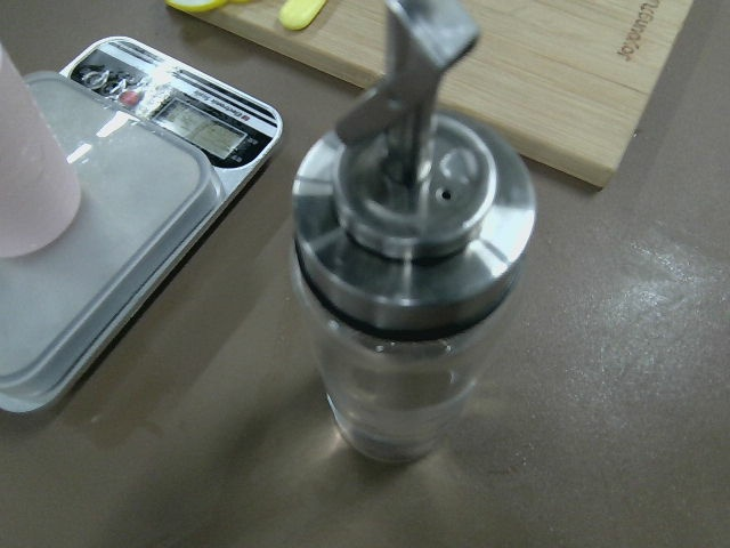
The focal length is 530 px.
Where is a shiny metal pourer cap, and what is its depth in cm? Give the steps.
Position in the image: (414, 199)
Endpoints: (336, 127), (531, 228)
Size in pixels = √((531 - 336)² + (228 - 127)²) = 220 px
True size ≈ 4.4 cm
Distance = focal length × true size / size in pixels = 530 × 4.4 / 220 = 10.6 cm
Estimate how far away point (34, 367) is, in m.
0.23
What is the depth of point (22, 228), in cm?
22.7
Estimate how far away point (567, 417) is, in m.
0.25
